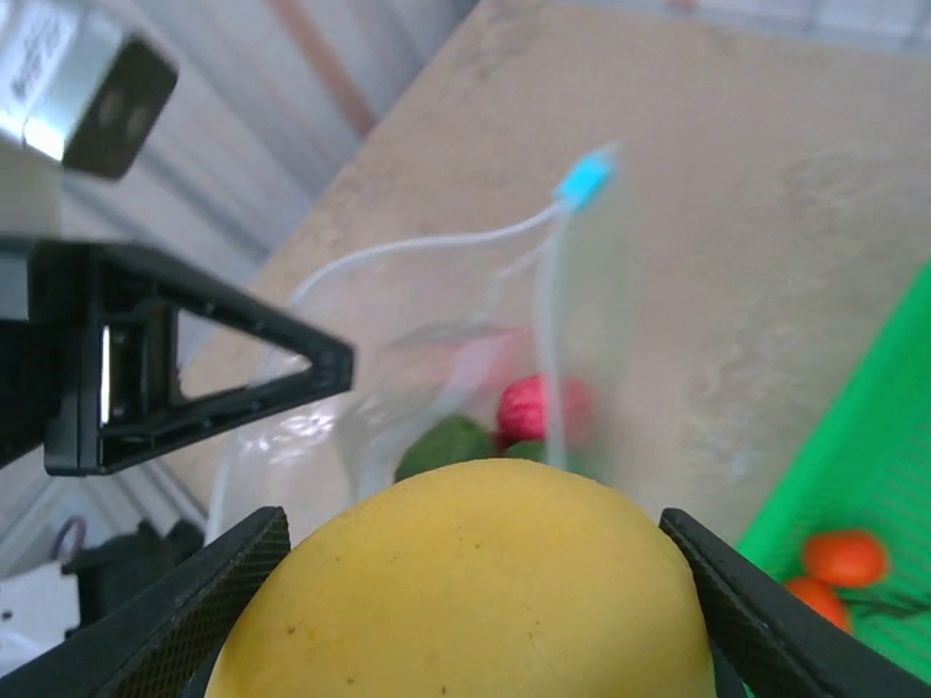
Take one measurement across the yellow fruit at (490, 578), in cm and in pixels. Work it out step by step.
Physical span ≈ 6.0 cm
Edge pixels: (268, 578), (691, 578)
Span in the image = 691 - 268 = 423 px
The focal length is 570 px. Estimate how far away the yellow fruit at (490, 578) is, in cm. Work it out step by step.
Distance from the camera = focal length * physical span / span in the image = 570 * 6.0 / 423 = 8.1 cm
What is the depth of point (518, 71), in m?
0.665
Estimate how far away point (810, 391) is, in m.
0.419
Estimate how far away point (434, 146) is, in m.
0.662
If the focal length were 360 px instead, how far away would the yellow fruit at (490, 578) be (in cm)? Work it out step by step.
Distance from the camera = focal length * physical span / span in the image = 360 * 6.0 / 423 = 5.1 cm
